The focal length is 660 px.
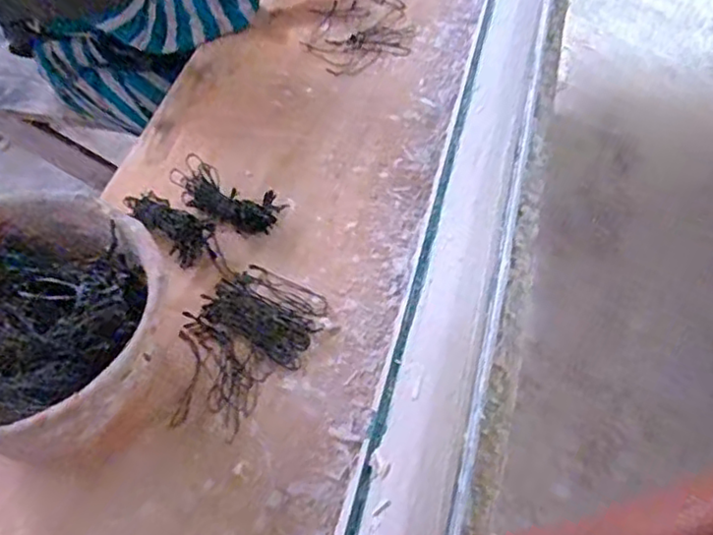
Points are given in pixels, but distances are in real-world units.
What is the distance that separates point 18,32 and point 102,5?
0.998 ft

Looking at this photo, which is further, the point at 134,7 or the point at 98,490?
the point at 134,7

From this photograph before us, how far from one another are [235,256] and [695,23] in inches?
91.84

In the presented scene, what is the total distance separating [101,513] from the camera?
0.69m

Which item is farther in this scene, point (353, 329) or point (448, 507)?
point (353, 329)

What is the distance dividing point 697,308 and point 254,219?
1.40m

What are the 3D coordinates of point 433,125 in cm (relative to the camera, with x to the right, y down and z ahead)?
(11.9, -22.1, 102.4)

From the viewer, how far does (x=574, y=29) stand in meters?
2.32

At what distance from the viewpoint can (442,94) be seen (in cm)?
106.7

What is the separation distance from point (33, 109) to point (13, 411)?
110.8 cm

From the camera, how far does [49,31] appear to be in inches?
49.47

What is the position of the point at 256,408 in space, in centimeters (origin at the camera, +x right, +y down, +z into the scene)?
(-11.2, 15.8, 74.2)

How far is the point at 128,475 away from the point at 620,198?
1732 millimetres

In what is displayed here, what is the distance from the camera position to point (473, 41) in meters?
1.07

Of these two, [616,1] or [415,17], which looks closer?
[415,17]

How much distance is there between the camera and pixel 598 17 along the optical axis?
244.1 centimetres

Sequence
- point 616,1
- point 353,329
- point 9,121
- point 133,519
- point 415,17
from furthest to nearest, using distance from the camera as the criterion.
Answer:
point 616,1 > point 9,121 > point 415,17 > point 353,329 > point 133,519

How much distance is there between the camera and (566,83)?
7.304 ft

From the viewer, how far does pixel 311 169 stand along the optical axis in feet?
3.19

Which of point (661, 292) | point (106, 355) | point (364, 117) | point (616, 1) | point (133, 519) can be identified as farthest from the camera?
point (616, 1)

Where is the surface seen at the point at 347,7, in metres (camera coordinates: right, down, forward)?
(-0.016, -0.481, 1.217)

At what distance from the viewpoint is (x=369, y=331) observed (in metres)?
0.80

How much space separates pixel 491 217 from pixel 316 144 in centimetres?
31.5
